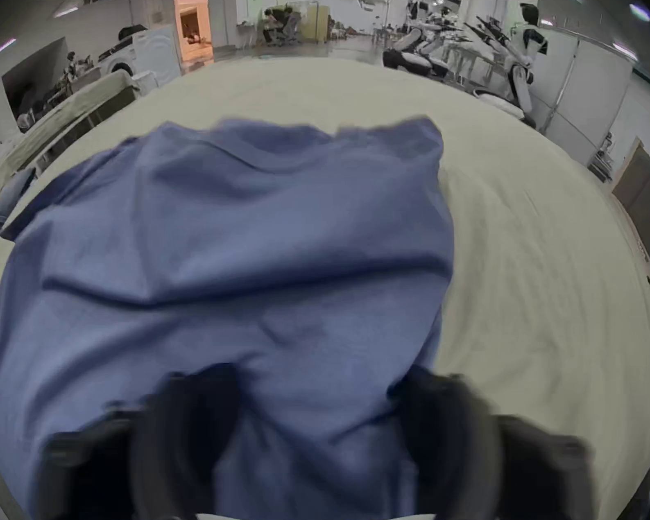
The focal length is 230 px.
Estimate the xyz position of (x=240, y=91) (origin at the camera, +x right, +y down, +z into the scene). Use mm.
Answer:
(-149, -306, 332)

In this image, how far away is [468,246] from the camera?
0.153m

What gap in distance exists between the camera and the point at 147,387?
105 millimetres

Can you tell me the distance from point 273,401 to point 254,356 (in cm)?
2.9

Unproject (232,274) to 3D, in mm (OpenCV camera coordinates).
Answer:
(-55, 8, 131)

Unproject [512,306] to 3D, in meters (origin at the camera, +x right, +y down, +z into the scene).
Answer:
(0.132, 0.031, 0.127)

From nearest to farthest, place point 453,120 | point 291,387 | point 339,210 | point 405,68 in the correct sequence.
point 291,387, point 339,210, point 453,120, point 405,68

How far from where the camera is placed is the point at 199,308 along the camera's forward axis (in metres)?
0.135

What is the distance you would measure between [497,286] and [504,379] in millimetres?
65

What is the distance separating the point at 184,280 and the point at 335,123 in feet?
0.777

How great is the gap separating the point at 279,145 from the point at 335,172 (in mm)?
74

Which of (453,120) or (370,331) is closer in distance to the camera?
(370,331)

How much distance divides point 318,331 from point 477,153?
1.008ft

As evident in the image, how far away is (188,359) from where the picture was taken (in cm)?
11.9

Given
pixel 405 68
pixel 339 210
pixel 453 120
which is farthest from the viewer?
pixel 405 68

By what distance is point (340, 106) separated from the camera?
0.942 feet

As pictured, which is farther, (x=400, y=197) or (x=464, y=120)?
(x=464, y=120)

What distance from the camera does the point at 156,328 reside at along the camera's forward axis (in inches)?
4.83

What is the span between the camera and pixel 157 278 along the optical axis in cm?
12.7

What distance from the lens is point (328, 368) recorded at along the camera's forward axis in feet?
0.401

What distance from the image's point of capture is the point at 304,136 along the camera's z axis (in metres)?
0.222

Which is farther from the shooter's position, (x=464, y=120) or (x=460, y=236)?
(x=464, y=120)

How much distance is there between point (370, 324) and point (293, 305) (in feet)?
0.159
